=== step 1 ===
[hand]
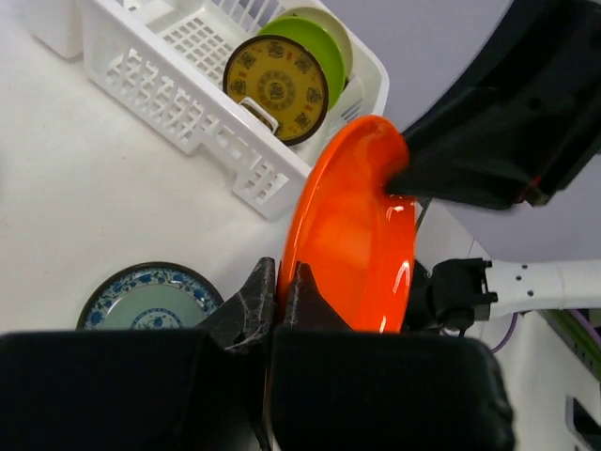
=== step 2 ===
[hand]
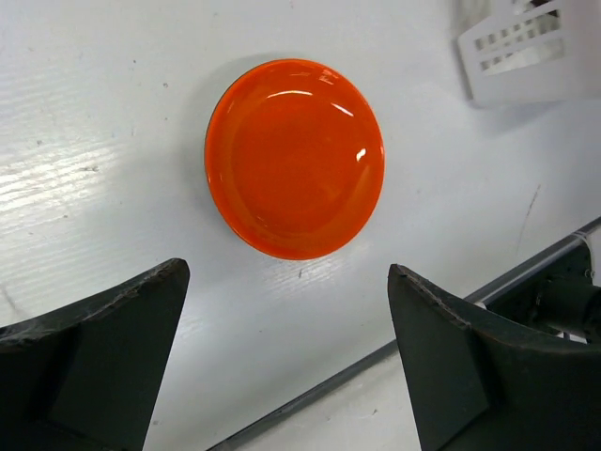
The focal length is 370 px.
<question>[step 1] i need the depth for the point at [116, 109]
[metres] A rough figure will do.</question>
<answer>0.45</answer>
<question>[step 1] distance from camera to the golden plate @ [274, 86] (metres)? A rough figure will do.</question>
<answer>0.49</answer>
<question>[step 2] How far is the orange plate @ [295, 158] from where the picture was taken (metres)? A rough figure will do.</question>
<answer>0.29</answer>
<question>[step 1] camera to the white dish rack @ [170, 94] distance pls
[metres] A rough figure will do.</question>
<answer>0.41</answer>
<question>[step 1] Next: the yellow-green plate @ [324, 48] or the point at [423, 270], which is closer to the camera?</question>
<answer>yellow-green plate @ [324, 48]</answer>
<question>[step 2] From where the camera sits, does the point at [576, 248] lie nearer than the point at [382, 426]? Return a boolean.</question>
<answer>false</answer>
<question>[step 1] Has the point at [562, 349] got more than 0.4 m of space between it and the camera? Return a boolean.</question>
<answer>true</answer>
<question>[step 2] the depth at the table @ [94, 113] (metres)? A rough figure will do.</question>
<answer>0.24</answer>
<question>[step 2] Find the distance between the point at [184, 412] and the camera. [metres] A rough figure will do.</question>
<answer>0.29</answer>
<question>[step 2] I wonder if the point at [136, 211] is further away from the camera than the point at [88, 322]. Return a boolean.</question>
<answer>true</answer>
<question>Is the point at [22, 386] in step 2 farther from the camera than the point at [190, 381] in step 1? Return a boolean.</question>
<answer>true</answer>
